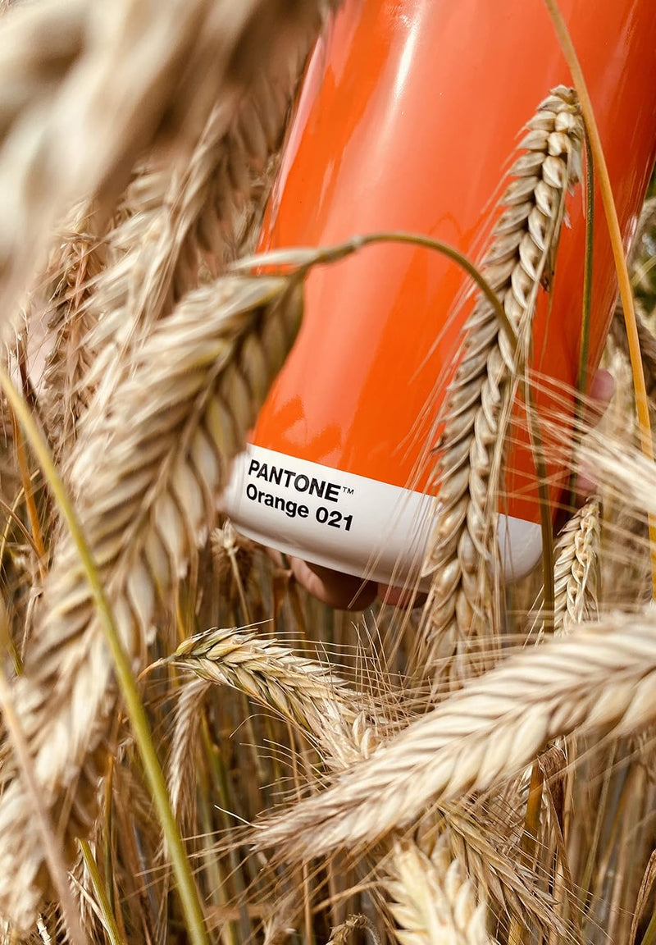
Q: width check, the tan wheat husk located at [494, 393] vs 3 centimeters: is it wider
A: no
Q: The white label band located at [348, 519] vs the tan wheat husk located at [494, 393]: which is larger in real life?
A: my pick is the tan wheat husk
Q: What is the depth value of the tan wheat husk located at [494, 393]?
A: It's 23.6 centimeters away.
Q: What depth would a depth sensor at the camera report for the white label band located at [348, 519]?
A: It's roughly 27.7 centimeters from the lens.
